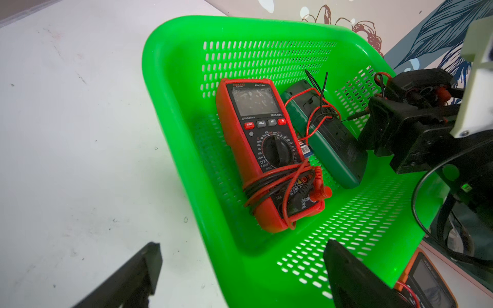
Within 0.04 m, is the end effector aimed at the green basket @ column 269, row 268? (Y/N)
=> N.
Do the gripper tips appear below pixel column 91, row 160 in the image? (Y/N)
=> Y.
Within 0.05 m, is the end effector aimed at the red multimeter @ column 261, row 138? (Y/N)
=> Y.
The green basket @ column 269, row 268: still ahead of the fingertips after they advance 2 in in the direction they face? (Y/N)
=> N.
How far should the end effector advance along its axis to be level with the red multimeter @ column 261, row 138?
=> ~11.2 cm.
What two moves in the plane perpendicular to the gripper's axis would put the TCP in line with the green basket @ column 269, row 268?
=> Right 2.4 cm, then down 7.3 cm.
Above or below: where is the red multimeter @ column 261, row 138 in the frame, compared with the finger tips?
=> Above.
